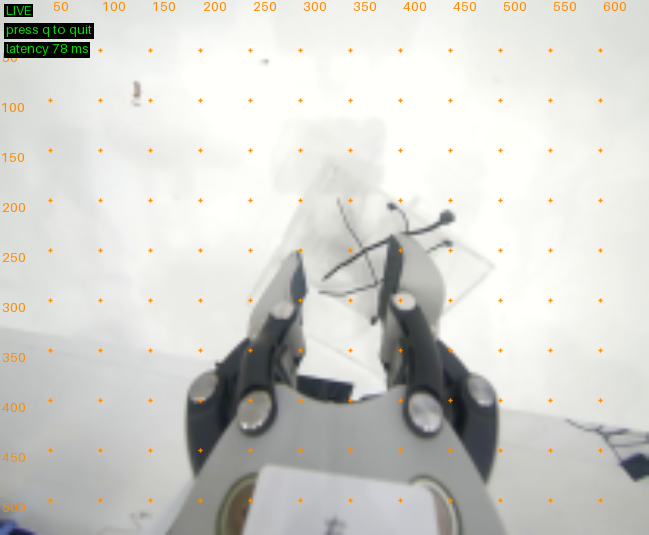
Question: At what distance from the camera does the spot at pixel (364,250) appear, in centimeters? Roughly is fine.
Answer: approx. 16 centimeters

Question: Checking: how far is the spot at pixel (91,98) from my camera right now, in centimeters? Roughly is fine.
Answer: approx. 13 centimeters

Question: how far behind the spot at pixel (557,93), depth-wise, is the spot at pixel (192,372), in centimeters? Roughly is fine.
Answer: approx. 115 centimeters

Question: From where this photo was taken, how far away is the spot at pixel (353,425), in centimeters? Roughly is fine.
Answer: approx. 6 centimeters

